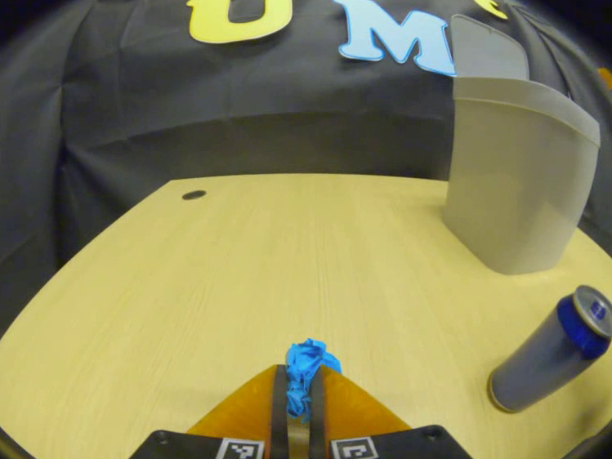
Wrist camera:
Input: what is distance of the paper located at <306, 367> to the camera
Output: 12.1 cm
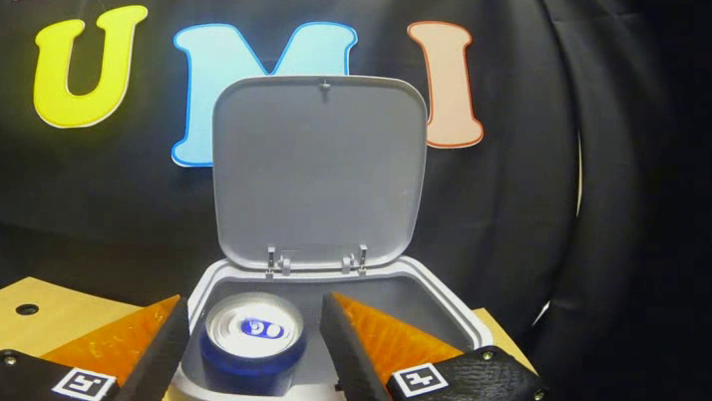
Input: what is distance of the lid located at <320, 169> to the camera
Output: 27.4 cm
